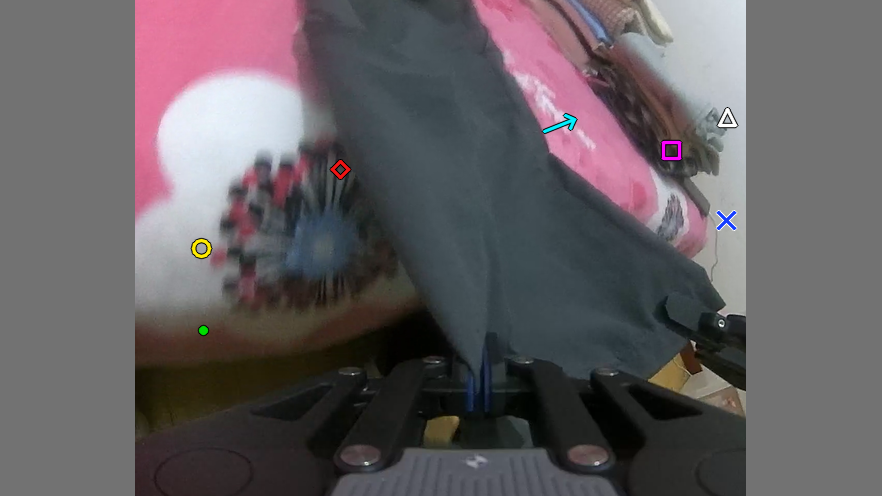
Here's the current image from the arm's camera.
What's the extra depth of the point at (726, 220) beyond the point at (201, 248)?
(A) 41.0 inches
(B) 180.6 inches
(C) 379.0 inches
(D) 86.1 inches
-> (A) 41.0 inches
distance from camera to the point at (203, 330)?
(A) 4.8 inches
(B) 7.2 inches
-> (B) 7.2 inches
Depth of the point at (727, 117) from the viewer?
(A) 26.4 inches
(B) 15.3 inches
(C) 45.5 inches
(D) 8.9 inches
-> (C) 45.5 inches
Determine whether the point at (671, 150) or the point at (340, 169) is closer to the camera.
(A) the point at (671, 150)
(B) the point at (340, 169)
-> (B) the point at (340, 169)
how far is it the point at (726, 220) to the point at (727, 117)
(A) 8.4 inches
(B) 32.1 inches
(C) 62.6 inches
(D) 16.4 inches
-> (D) 16.4 inches
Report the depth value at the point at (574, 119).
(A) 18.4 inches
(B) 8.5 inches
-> (A) 18.4 inches
